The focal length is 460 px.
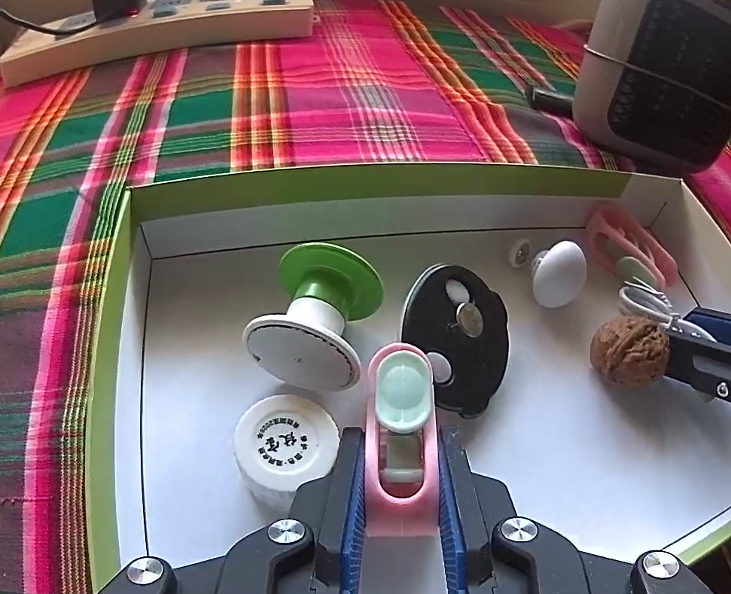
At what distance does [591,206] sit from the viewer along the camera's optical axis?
0.609 feet

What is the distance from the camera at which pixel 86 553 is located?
0.326 ft

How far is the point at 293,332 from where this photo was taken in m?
0.11

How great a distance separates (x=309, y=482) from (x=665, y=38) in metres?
0.27

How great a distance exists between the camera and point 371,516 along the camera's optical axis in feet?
0.32

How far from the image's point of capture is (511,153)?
23.1cm

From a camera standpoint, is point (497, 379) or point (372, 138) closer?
point (497, 379)

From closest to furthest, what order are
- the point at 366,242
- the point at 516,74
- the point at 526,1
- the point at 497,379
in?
the point at 497,379 → the point at 366,242 → the point at 516,74 → the point at 526,1

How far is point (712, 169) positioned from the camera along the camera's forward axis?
0.28 metres

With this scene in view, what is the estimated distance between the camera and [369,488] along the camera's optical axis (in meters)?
0.10

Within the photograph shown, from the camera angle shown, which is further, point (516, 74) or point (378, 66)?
point (516, 74)

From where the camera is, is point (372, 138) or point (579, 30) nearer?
point (372, 138)

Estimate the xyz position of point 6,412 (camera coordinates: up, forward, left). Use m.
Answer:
(-0.036, 0.119, 0.123)

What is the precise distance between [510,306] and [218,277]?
0.10m

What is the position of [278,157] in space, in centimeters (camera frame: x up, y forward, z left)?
(6.4, 20.5, 4.0)

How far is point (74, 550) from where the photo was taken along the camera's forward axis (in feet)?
0.32

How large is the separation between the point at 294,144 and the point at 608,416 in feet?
0.58

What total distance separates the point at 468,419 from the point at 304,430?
0.170ft

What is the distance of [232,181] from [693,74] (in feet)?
0.82

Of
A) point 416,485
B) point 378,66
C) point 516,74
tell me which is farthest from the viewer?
point 516,74

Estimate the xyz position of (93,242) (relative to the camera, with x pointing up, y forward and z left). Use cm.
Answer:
(2.3, 16.5, 11.0)

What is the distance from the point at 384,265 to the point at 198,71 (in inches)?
7.77

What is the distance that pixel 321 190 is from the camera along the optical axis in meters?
0.15
